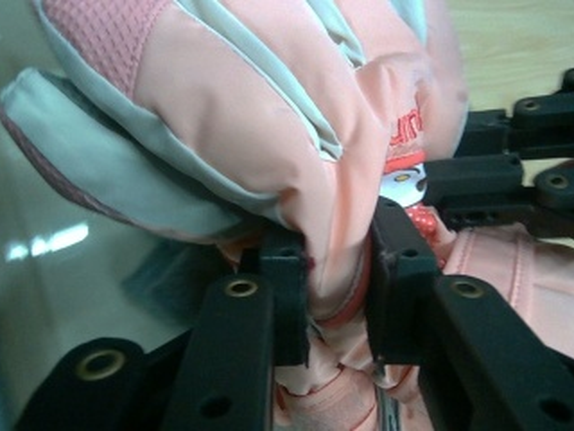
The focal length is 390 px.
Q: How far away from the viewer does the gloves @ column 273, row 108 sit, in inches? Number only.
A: 2.8
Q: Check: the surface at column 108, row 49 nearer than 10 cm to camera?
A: Yes.
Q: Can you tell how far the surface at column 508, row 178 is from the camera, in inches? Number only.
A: 3.9
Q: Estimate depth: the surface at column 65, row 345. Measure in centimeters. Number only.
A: 16.2
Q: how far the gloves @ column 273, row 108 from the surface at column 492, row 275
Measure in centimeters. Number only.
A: 6.8
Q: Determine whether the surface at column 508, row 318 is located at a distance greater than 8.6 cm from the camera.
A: No.
